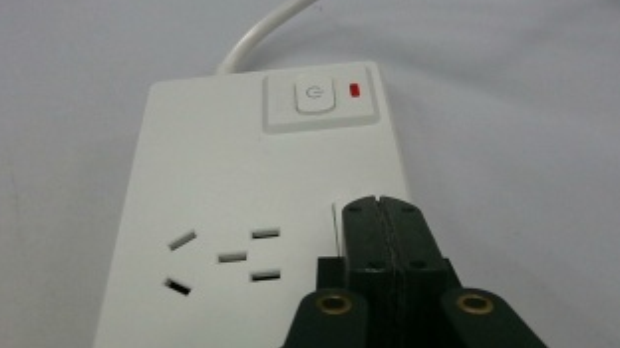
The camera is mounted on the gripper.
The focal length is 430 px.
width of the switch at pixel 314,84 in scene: 1.2 centimetres
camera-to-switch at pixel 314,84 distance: 14.8 centimetres
